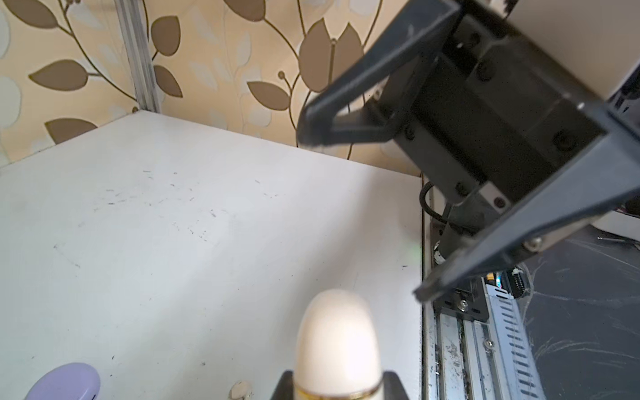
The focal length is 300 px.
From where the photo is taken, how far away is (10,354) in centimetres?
30.0

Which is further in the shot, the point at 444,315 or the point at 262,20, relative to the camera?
the point at 262,20

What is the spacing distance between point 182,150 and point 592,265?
786mm

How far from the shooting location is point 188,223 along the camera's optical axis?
0.469 m

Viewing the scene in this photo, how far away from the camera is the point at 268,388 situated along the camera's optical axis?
28.7cm

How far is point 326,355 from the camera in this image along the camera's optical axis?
0.066 meters

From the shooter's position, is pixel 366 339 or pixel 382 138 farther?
pixel 382 138

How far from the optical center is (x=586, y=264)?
0.470 m

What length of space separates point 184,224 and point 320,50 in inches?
17.48

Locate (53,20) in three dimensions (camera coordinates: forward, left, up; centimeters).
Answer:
(60.9, 48.7, 30.6)

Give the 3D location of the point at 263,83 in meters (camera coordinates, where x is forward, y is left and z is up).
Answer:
(0.743, 0.131, 0.257)

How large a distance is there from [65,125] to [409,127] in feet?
2.494

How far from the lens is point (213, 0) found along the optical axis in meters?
0.691

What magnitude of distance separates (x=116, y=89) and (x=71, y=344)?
2.041ft

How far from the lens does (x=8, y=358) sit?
0.970 feet

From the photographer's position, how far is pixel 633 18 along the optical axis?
0.093 metres

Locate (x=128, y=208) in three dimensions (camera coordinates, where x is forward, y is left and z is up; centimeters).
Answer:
(48.5, 29.2, -1.4)

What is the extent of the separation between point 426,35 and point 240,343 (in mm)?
316

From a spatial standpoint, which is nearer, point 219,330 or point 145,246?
point 219,330

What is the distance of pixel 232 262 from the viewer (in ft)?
1.355

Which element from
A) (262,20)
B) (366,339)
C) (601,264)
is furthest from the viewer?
(262,20)

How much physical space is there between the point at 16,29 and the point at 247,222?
0.500 m

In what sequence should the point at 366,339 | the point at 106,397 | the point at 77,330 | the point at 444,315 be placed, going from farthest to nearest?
1. the point at 444,315
2. the point at 77,330
3. the point at 106,397
4. the point at 366,339
